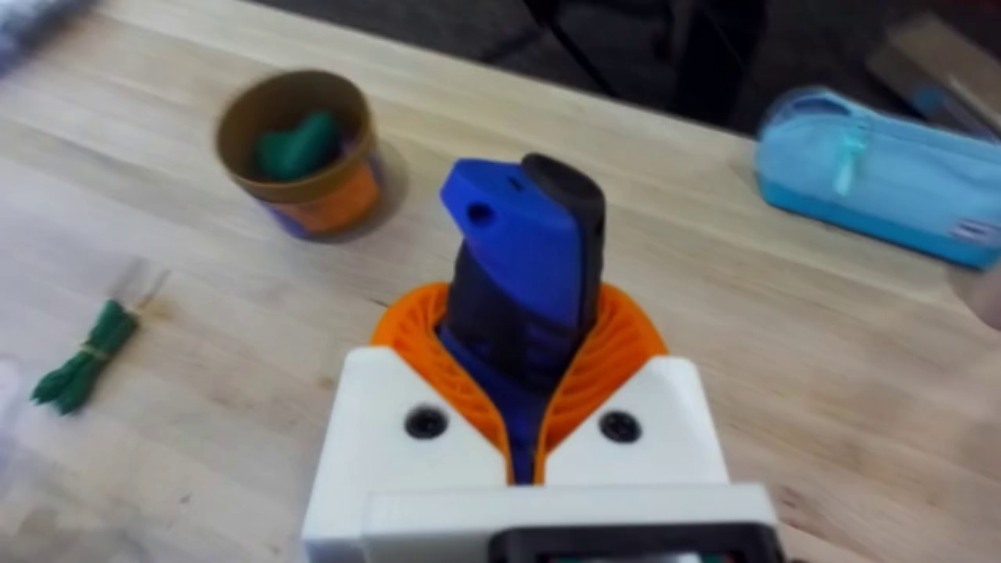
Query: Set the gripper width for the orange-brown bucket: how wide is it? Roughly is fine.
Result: 0.13 metres
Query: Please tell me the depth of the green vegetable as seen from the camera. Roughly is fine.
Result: 0.49 metres
